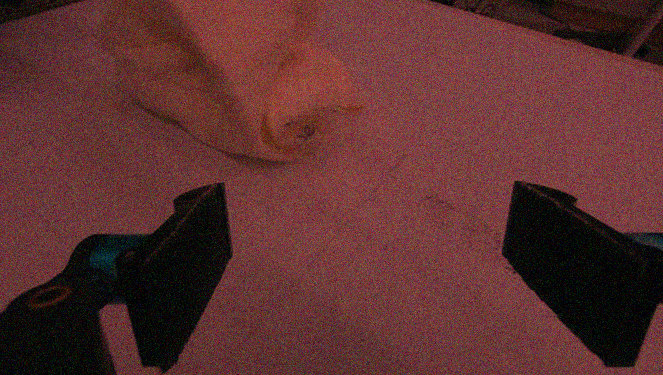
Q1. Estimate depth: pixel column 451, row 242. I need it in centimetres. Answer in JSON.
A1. {"value_cm": 17.8}

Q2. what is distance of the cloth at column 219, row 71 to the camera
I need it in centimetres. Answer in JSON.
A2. {"value_cm": 17.4}

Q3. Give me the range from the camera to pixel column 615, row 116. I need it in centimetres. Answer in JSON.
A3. {"value_cm": 26.4}

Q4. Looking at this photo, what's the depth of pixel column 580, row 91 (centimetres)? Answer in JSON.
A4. {"value_cm": 28.8}

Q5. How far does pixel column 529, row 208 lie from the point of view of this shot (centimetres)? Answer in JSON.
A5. {"value_cm": 8.9}

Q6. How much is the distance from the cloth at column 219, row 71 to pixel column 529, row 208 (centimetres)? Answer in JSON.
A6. {"value_cm": 15.3}

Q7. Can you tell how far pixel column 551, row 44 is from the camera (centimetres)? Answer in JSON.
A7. {"value_cm": 34.7}

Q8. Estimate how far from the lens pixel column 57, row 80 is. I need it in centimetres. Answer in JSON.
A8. {"value_cm": 26.4}

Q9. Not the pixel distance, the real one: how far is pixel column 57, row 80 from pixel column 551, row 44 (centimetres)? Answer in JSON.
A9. {"value_cm": 45.3}

